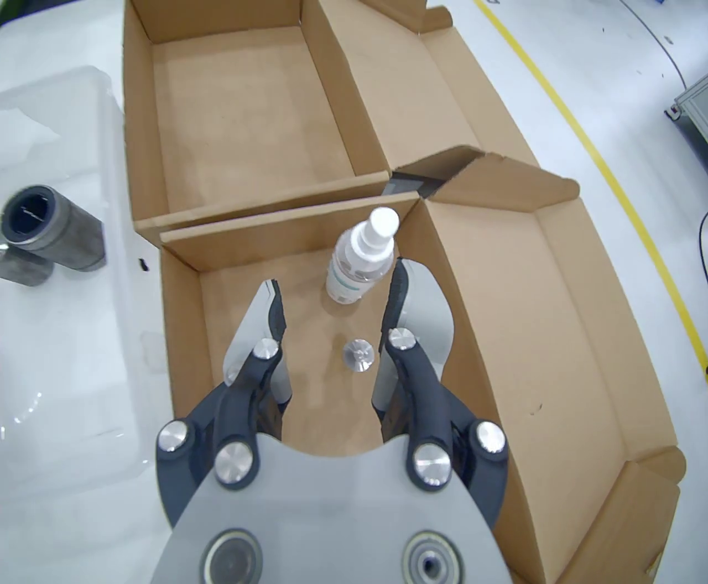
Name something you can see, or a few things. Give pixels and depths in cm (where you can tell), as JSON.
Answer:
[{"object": "small silver disc", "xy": [359, 354], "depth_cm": 24.7}, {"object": "clear tray", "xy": [66, 133]}, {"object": "dark metal sleeve", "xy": [52, 228], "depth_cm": 18.6}, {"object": "white spray bottle", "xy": [362, 259], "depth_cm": 15.6}]

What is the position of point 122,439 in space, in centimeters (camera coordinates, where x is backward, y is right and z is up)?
(-21.8, -19.0, -13.5)

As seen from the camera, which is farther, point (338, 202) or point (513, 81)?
point (513, 81)

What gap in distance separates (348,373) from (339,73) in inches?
12.48

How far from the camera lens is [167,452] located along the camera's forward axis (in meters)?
0.064

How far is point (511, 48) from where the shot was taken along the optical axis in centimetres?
141.8

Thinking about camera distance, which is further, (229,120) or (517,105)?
(517,105)

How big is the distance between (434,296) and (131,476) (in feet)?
0.945

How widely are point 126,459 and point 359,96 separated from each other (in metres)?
0.392

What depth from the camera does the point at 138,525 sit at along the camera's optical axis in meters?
0.203

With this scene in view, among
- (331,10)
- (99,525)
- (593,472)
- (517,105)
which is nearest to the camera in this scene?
(99,525)

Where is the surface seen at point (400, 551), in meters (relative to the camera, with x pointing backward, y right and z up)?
(-0.045, 0.011, -0.049)

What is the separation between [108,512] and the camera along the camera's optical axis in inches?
7.98

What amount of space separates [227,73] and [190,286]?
0.285 m

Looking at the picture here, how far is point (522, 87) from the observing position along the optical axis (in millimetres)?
1327

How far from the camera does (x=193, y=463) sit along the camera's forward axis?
64 millimetres

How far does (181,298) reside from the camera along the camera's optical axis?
0.209 m

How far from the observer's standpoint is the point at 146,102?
0.901 feet
